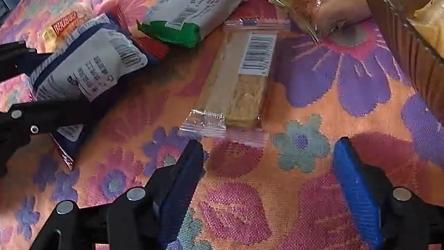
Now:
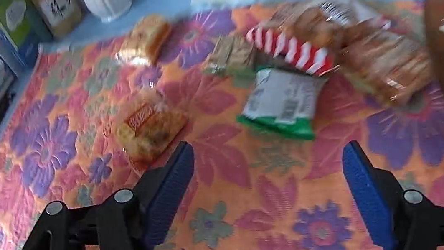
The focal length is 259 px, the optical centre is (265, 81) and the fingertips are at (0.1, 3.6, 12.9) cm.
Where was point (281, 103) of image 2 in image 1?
[180, 11]
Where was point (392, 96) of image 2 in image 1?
[307, 12]
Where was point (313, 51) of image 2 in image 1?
out of view
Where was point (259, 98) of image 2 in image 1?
[161, 6]
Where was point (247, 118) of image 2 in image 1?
[144, 24]
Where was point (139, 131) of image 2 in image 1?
[60, 35]
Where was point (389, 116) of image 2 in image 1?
[308, 43]
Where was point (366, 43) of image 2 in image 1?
out of view
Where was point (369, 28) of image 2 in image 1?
out of view
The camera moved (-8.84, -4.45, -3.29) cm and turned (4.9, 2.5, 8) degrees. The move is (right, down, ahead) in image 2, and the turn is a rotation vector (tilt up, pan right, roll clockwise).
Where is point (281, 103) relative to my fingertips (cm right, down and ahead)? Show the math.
In image 1: (180, 11)
Lens distortion: small
Corrected for the turn = (180, 11) rotated by (-4.9, -2.5, -8) degrees = (161, 46)
Disparity in x = 161 - 281 = -120 px
Pixels from centre = 161 - 265 = -104 px
Depth = (focal length * move right - pixels from centre * move ahead) / disparity = (259 * (-8.84) - (-104) * (-3.29)) / (-120) = (-2289.56 - 342.16) / (-120) = -2631.72 / (-120) = 21.9 cm
Right of the camera = (x - centre x) * depth / focal length = (281 - 265) * 21.9 / 259 = 1.4 cm
Down from the camera = (y - centre y) * depth / focal length = (103 - 81) * 21.9 / 259 = 1.9 cm
Offset = (right, down, depth) - fingertips = (1.4, 1.9, 21.9) - (0.1, 3.6, 12.9) = (1.3, -1.7, 9.0) cm
Between the fingers? no
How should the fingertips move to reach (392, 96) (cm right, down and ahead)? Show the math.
In image 1: (307, 12)
Lens distortion: too large to triangulate
Estimated depth ~ 19.0 cm
Right of the camera ~ 10.2 cm
Down from the camera ~ 1.3 cm
Offset = (right, down, depth) - fingertips = (10.2, 1.3, 19.0) - (0.1, 3.6, 12.9) = (10.1, -2.3, 6.1) cm
Between the fingers? no
